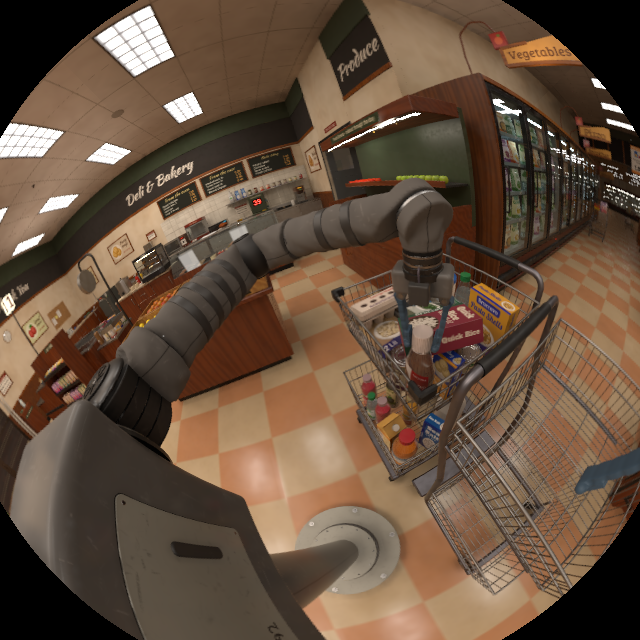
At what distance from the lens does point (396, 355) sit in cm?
58.3

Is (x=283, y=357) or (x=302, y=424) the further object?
(x=283, y=357)

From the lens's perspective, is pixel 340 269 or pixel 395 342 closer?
pixel 395 342

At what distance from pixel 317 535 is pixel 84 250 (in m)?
8.367

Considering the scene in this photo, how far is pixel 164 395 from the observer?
227 mm

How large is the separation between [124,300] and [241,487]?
13.608 ft

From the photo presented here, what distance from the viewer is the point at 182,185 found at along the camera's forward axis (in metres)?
4.207

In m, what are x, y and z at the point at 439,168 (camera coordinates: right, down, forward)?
(1.078, -1.367, 1.467)

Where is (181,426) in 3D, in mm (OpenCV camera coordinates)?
(-1275, 980, 1599)

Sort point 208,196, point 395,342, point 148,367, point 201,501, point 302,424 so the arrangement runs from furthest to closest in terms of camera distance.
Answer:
point 208,196 → point 302,424 → point 395,342 → point 148,367 → point 201,501

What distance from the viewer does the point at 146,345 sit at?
210mm

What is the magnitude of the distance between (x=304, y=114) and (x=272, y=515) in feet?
20.139

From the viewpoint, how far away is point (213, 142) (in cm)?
389.1

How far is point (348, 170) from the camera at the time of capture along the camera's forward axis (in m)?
4.008

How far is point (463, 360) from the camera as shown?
45.6cm

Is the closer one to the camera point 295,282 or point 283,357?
point 283,357

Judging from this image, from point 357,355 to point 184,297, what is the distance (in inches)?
65.24

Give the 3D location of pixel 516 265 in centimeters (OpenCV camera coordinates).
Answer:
(66.2, -18.3, 52.3)

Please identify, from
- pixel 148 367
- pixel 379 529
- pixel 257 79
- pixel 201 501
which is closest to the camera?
pixel 201 501

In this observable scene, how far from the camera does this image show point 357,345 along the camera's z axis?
1.917 m

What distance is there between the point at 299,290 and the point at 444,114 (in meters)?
2.671

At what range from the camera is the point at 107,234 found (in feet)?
12.812

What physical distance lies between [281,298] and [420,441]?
8.272ft
